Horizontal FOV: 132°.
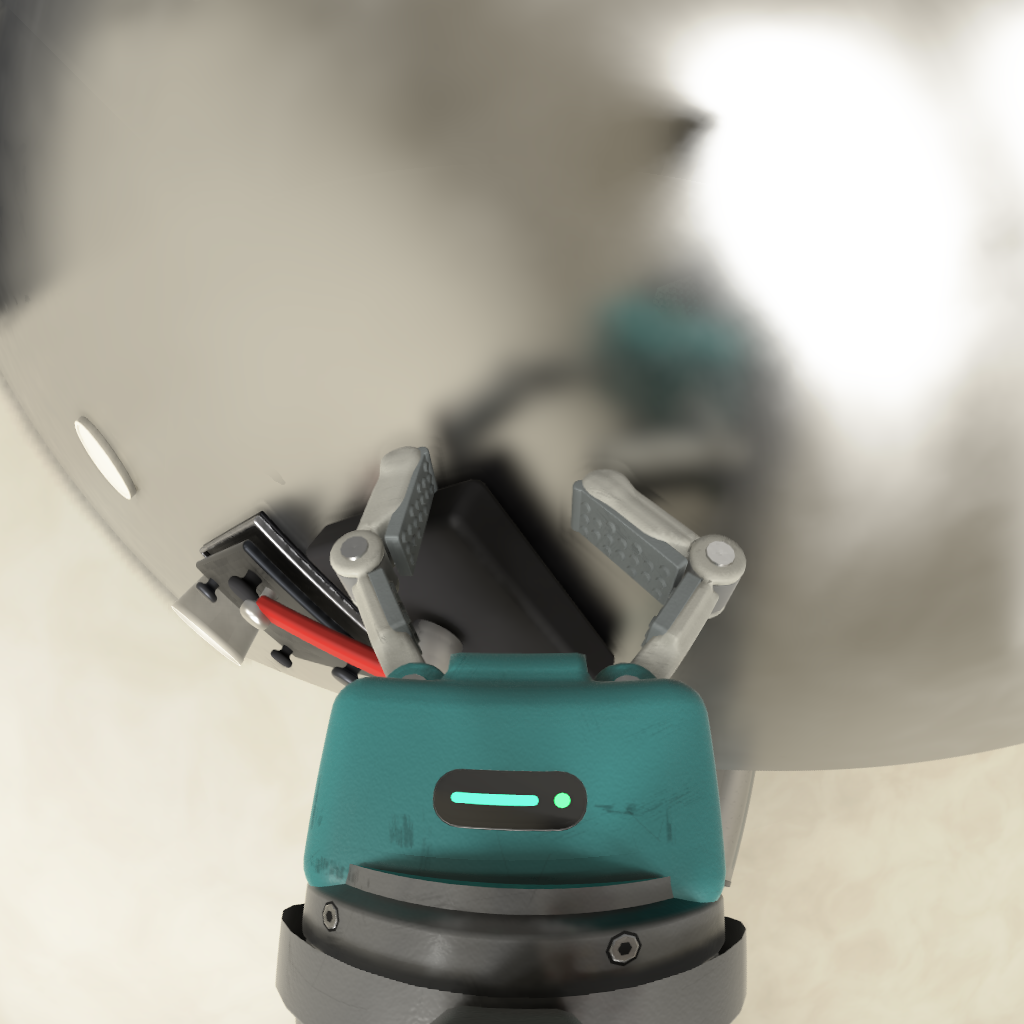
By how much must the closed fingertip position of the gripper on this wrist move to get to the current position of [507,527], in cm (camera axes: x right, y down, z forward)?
(-0.5, 1.4, 1.2)

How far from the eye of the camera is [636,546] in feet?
0.310

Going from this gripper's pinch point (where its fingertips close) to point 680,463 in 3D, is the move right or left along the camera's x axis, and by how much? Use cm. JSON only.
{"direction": "right", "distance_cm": 3.6}

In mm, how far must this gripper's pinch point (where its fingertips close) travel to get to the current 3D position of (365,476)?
65

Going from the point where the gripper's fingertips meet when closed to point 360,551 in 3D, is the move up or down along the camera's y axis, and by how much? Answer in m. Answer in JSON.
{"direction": "down", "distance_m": 0.018}

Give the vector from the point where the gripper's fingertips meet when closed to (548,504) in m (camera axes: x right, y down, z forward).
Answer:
(0.006, 0.007, 0.007)

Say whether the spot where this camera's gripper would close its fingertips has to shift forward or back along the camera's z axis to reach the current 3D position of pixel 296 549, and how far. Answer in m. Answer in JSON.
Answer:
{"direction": "forward", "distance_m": 0.105}

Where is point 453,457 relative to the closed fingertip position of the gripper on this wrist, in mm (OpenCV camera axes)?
(-21, -7, 8)

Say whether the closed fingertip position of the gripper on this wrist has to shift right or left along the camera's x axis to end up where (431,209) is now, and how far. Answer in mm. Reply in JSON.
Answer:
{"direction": "left", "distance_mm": 21}

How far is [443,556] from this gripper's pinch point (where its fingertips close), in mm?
34

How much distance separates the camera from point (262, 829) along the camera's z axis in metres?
0.790

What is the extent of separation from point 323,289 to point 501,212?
5.6 cm

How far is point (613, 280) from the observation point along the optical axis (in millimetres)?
76

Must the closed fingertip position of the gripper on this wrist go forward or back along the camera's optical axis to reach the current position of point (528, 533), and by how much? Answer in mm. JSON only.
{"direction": "forward", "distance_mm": 20}

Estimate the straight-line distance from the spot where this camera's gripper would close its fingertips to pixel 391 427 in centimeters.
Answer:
4.5

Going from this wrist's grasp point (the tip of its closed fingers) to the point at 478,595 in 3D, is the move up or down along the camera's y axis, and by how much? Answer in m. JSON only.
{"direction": "down", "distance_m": 0.036}

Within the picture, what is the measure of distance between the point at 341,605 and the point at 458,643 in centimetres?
11.2

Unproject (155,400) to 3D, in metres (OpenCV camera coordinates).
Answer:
(-0.197, -0.062, 0.185)

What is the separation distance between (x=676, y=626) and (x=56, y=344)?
0.457 metres

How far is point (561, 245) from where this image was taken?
2.93 inches
